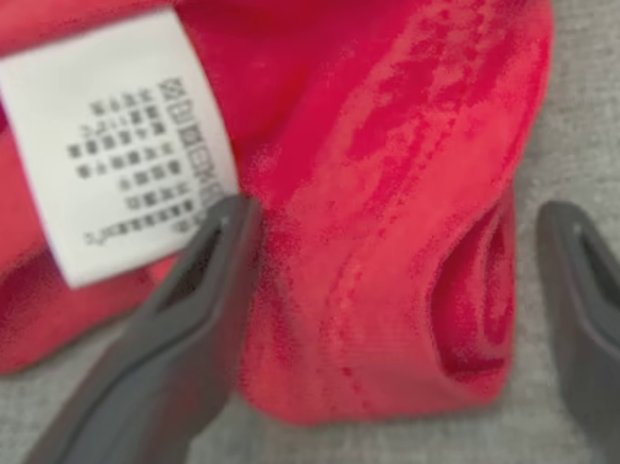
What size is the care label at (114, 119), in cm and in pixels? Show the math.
Real size ≈ 3.1 cm
Edges: (86, 33), (160, 257)
Size in the image = √((160 − 86)² + (257 − 33)²) = 236 px
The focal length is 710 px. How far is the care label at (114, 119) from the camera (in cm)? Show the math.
Distance = focal length × real size ÷ size in the image = 710 × 3.1 ÷ 236 = 9.3 cm
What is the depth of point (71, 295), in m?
0.105
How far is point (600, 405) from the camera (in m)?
0.078
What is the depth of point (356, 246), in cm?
9.0
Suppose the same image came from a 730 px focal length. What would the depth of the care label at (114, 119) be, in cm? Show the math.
Distance = focal length × real size ÷ size in the image = 730 × 3.1 ÷ 236 = 9.6 cm
